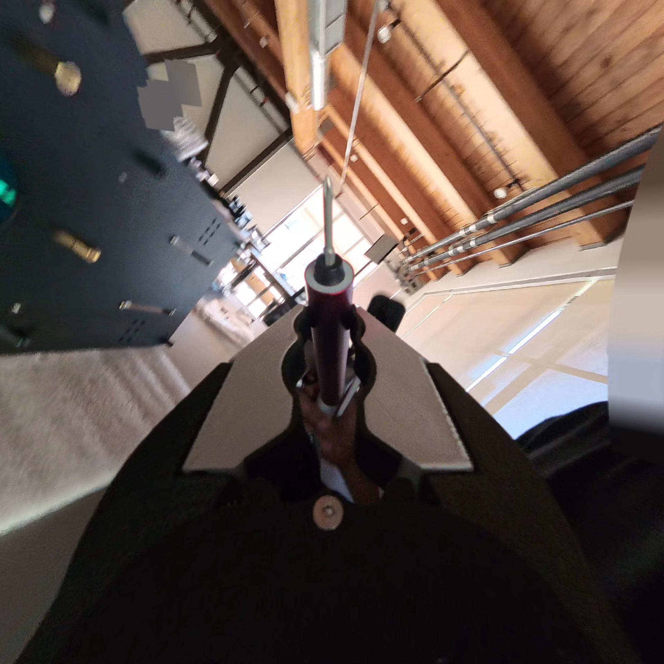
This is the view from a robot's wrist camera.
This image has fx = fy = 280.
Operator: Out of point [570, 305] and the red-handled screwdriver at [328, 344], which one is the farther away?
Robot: point [570, 305]
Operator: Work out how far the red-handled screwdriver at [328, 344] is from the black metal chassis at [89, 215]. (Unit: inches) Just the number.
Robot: 5.0
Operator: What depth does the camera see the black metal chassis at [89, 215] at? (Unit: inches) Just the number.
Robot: 5.0
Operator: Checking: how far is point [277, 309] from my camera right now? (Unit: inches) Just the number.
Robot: 94.2
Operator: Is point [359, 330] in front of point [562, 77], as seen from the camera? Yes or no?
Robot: yes
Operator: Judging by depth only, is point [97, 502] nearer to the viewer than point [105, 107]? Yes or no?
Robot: no
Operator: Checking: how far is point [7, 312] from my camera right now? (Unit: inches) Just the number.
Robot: 4.9
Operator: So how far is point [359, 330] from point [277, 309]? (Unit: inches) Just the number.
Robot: 92.0
